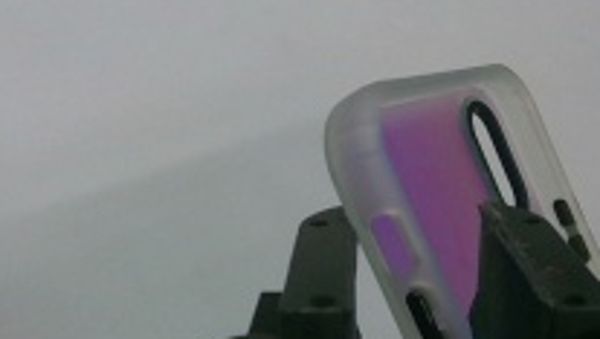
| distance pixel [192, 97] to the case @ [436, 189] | 6.3 inches |
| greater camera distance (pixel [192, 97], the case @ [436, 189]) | pixel [192, 97] |
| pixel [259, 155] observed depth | 9.9 inches |
